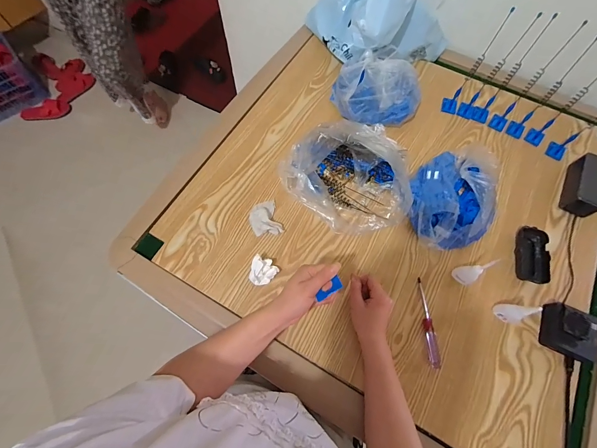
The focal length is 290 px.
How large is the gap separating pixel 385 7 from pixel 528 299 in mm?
626

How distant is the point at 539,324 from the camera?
0.522m

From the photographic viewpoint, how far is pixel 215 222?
23.06 inches

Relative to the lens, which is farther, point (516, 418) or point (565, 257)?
point (565, 257)

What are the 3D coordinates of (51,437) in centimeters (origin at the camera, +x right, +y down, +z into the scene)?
(-19.1, 16.5, 22.4)

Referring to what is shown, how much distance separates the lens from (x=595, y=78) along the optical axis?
21.57 inches

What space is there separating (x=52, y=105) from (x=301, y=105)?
177.4 cm

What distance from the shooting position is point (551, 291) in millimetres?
548

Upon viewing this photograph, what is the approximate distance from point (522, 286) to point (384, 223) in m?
0.286

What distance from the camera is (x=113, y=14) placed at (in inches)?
41.43

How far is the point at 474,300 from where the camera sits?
53.8 cm

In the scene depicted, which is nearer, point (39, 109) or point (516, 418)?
point (516, 418)

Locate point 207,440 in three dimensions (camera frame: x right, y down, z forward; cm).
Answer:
(-8.9, 21.1, 28.2)

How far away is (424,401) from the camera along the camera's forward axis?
0.476 meters

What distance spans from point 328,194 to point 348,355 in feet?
1.011

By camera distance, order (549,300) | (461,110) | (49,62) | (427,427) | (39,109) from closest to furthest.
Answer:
(427,427) < (549,300) < (461,110) < (39,109) < (49,62)

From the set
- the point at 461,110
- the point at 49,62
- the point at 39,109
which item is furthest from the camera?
the point at 49,62

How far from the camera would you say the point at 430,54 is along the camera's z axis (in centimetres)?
77.5

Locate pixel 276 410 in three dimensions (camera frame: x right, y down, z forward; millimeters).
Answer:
(-30, 258, 400)

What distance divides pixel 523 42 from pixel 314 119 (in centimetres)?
43.7

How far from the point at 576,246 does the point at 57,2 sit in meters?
1.776

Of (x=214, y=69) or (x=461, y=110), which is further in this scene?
(x=214, y=69)

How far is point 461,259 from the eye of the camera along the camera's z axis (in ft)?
1.872
